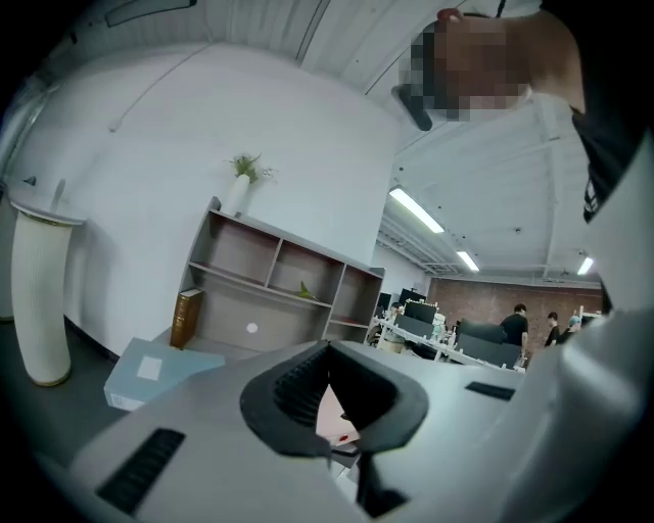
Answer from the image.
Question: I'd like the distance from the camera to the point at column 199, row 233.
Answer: Roughly 0.470 m.

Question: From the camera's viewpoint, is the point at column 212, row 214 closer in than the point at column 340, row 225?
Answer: Yes.

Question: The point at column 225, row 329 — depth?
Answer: Roughly 0.612 m.

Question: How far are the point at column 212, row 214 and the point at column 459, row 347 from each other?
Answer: Roughly 2.800 m.

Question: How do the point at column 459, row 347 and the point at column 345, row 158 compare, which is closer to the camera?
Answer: The point at column 345, row 158.

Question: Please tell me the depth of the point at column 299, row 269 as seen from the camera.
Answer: Roughly 0.757 m.

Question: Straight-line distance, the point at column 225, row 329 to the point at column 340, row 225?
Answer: Roughly 0.799 m.

